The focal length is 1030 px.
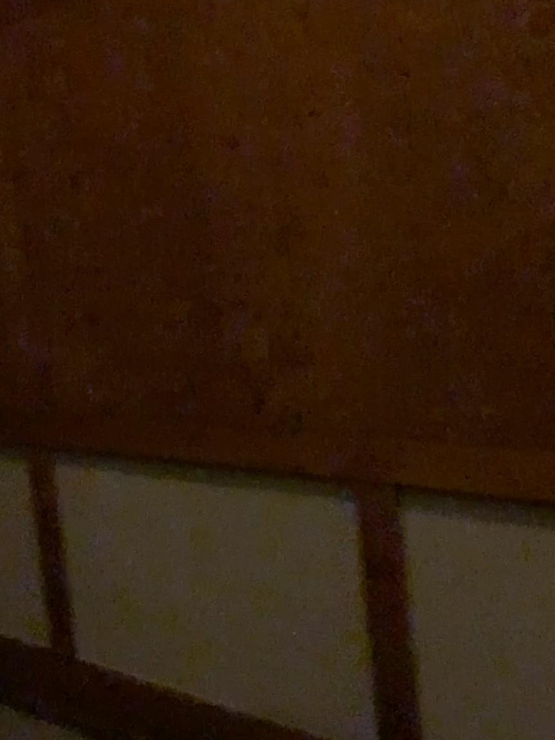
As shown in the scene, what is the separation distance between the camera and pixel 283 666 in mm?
2601

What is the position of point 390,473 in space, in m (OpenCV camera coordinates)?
(0.24, 0.23, 2.26)

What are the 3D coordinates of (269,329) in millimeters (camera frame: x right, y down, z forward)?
(-19, -95, 2415)

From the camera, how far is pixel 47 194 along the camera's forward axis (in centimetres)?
288

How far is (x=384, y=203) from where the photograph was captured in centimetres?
214

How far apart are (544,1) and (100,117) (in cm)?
127

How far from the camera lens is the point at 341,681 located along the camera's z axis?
8.13ft

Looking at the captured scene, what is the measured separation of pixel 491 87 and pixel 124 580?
1.76m

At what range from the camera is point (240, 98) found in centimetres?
236

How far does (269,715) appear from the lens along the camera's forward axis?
266 centimetres

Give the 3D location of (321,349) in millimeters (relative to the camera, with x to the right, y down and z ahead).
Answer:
(100, -48, 2317)

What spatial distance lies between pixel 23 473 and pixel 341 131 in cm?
162

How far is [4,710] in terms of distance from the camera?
3364mm

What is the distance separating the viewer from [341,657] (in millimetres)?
2466

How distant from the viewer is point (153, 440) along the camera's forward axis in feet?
9.09

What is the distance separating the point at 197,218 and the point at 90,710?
157 centimetres
